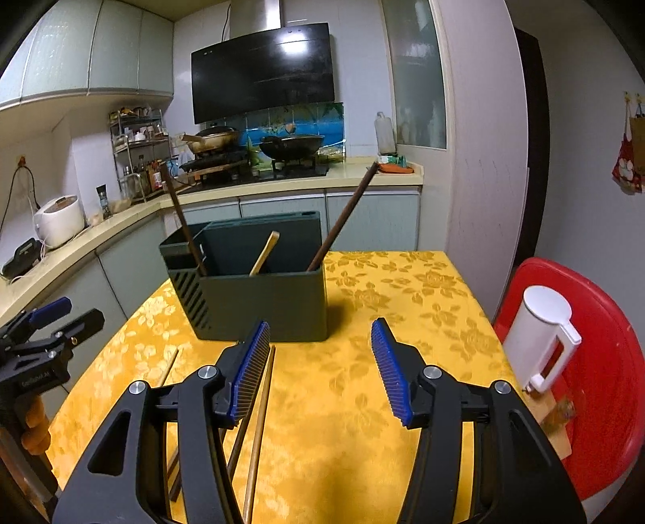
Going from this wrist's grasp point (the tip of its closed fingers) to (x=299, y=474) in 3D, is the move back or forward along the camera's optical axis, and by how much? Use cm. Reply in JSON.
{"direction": "forward", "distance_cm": 4.3}

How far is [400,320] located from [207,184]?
3.737 ft

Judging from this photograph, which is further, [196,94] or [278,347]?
[196,94]

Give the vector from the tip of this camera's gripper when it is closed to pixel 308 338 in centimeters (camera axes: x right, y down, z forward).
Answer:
(-1.7, 6.5, 20.4)

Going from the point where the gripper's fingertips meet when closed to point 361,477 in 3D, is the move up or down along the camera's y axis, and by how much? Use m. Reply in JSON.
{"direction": "down", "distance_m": 0.160}

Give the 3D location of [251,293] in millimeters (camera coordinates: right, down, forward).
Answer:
(-84, 35, 296)

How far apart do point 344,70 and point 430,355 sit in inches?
59.40

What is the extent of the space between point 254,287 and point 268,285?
0.018 metres

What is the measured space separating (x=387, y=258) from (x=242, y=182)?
799mm

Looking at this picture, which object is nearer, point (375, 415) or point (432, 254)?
point (375, 415)

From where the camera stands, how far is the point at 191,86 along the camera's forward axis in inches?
41.88

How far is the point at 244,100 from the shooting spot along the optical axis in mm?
1127

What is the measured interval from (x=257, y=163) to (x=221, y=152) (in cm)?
35.9

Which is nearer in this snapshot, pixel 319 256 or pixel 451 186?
pixel 319 256

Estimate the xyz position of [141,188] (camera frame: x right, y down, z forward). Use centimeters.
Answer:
(-97.0, -41.6, 104.8)

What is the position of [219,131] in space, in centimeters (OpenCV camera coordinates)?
(-51.2, -67.7, 105.7)

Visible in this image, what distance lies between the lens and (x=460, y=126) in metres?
0.545

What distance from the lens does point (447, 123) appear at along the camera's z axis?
0.565 meters

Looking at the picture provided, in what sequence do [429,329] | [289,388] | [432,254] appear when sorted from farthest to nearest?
[432,254] → [429,329] → [289,388]

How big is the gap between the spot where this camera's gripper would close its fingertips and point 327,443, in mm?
160

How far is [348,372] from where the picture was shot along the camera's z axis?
0.285 meters

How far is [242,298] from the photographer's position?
30.0 centimetres

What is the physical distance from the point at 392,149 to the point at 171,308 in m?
1.286

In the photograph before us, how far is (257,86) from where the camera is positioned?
3.570 feet

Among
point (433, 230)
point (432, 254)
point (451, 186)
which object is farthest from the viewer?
point (433, 230)

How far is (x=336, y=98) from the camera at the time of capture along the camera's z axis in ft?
3.983

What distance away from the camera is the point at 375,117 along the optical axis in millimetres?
1251
